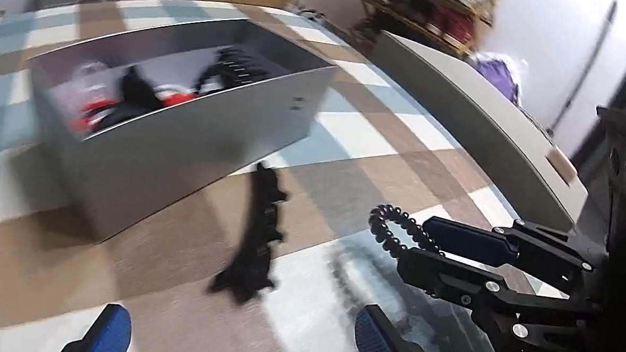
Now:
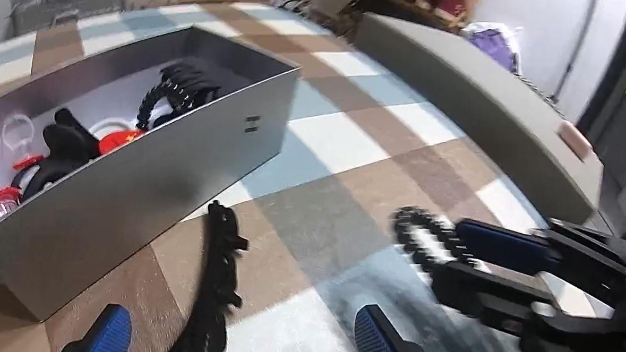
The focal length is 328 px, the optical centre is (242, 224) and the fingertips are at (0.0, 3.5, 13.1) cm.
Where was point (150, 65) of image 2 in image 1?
[206, 45]
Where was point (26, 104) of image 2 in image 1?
[101, 56]
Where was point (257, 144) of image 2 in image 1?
[293, 124]
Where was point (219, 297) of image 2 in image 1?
[268, 232]
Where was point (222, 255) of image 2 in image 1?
[265, 205]
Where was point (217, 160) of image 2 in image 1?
[262, 130]
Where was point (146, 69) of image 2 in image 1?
[201, 49]
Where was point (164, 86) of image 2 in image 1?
[220, 64]
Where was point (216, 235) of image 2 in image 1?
[261, 188]
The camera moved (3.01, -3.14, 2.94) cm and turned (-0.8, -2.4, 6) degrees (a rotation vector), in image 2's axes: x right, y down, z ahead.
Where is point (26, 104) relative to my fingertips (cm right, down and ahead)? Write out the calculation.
Match in image 1: (101, 56)
Lens distortion: too large to triangulate
Estimated depth ≈ 14.6 cm
Right of the camera ≈ -12.2 cm
Down from the camera ≈ -6.8 cm
From the fingertips = (right, down, depth) - fingertips = (-12.2, -6.8, 14.6) - (0.0, 3.5, 13.1) = (-12.2, -10.3, 1.5) cm
Between the fingers? no
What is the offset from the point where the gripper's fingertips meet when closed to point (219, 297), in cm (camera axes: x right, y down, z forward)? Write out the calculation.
Match in image 1: (268, 232)
Lens distortion: small
Without the rotation = (268, 232) rotated by (0.8, 2.4, -6) degrees = (282, 224)
Parallax in y = 224 - 297 = -73 px
Pixels from centre = 224 - 224 = 0 px
Depth = (focal length × move down - pixels from centre × move ahead) / parallax = (328 × (-3.14) - 0 × 2.94) / (-73) = (-1029.92 - 0) / (-73) = -1029.92 / (-73) = 14.1 cm
Right of the camera = (x - centre x) × depth / focal length = (219 - 242) × 14.1 / 328 = -1.0 cm
Down from the camera = (y - centre y) × depth / focal length = (297 - 224) × 14.1 / 328 = 3.1 cm
From the fingertips = (right, down, depth) - fingertips = (-1.0, 3.1, 14.1) - (0.0, 3.5, 13.1) = (-1.0, -0.4, 1.0) cm
Between the fingers? maybe
